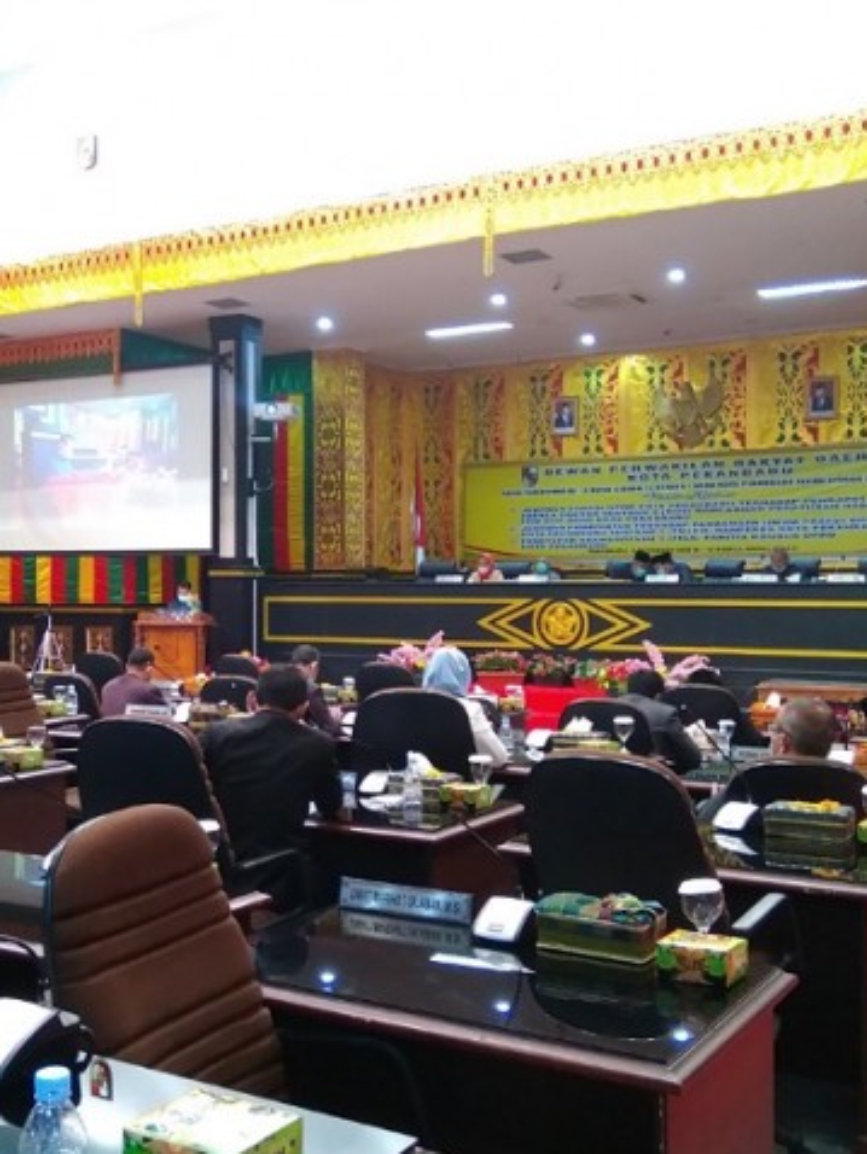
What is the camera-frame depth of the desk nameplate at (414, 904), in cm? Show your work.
Opposite edges: (338, 893), (474, 910)
Physical span parallel to the image plane ≈ 27.9 cm
Apparent span = √((474 - 338)² + (910 - 893)²) = 137 px
Focal length ≈ 1290 px
Distance from the camera = focal length × physical span / apparent span = 1290 × 27.9 / 137 = 262.7 cm
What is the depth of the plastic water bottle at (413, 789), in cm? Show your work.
Opposite edges: (416, 752), (410, 826)
Physical span parallel to the image plane ≈ 21.2 cm
Apparent span = √((416 - 410)² + (826 - 752)²) = 74 px
Distance from the camera = focal length × physical span / apparent span = 1290 × 21.2 / 74 = 369.6 cm
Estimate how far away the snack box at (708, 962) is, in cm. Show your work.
Opposite edges: (655, 953), (749, 963)
Physical span parallel to the image plane ≈ 15.5 cm
Apparent span = √((749 - 655)² + (963 - 953)²) = 95 px
Distance from the camera = focal length × physical span / apparent span = 1290 × 15.5 / 95 = 210.5 cm
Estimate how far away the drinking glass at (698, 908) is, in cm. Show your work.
Opposite edges: (701, 877), (701, 933)
Physical span parallel to the image plane ≈ 9.9 cm
Apparent span = 933 - 877 = 56 px
Distance from the camera = focal length × physical span / apparent span = 1290 × 9.9 / 56 = 228.1 cm
